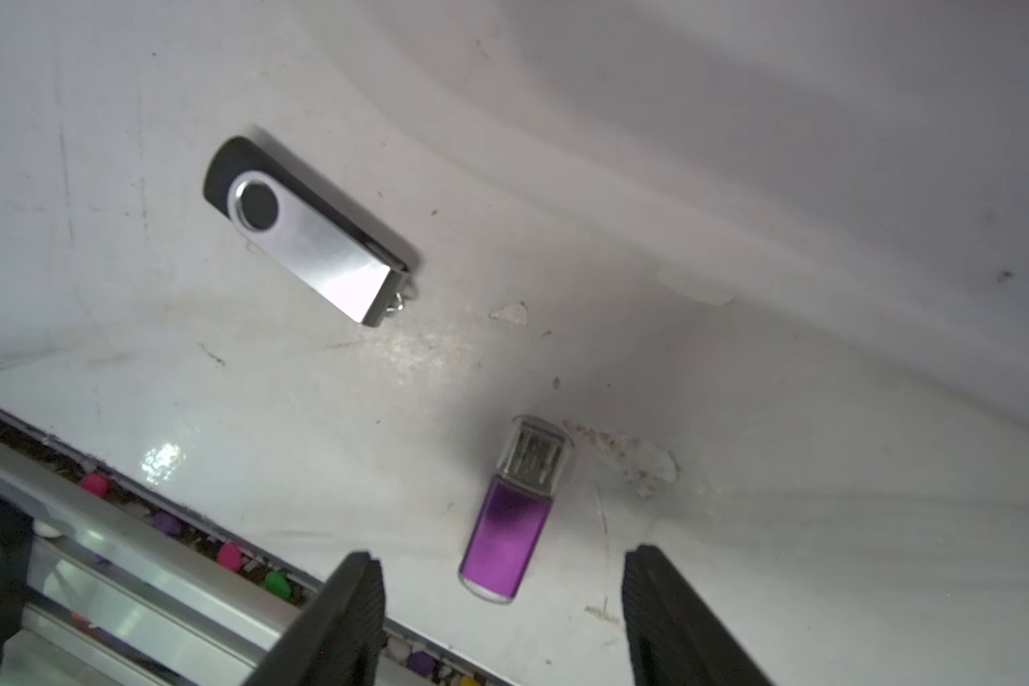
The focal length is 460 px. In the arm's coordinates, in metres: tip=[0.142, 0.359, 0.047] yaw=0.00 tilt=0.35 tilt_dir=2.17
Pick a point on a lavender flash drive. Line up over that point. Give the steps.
Lavender flash drive: pixel (522, 487)
Going straight down, the gripper lands at: (522, 501)
Error right in the picture ≈ 0.000 m
Error up in the picture ≈ 0.003 m
Picture right, in the arm's axes = (cos(yaw), sin(yaw)) = (cos(0.00), sin(0.00)) = (1.000, 0.000)
Picture up, in the arm's axes = (-sin(yaw), cos(yaw)) = (0.000, 1.000)
Move = error right × picture right + error up × picture up = 0.000 × (1.000, 0.000) + 0.003 × (0.000, 1.000) = (0.000, 0.003) m
Target = tip + move = (0.142, 0.359) + (0.000, 0.003) = (0.142, 0.362) m
Distance to move = √(0.000² + 0.003²) = 0.003 m
Lined up to begin with (within 0.02 m)? 0.003 < 0.02, so yes
